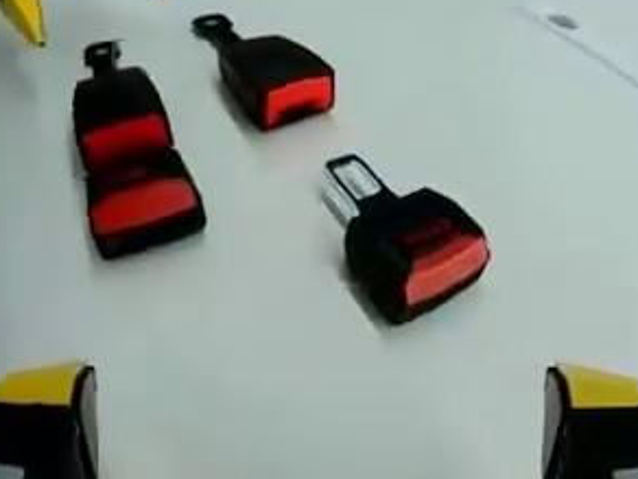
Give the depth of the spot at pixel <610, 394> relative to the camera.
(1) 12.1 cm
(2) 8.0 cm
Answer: 2
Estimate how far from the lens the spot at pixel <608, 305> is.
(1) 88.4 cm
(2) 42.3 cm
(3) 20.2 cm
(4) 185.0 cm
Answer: 3
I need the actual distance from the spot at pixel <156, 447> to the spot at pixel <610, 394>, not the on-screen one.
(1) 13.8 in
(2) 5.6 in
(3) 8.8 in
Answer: 2
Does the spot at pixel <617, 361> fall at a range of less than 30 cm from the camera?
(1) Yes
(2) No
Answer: 1
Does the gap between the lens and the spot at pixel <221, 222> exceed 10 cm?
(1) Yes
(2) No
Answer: 1
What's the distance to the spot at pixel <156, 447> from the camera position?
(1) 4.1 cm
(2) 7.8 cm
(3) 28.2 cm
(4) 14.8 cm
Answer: 4
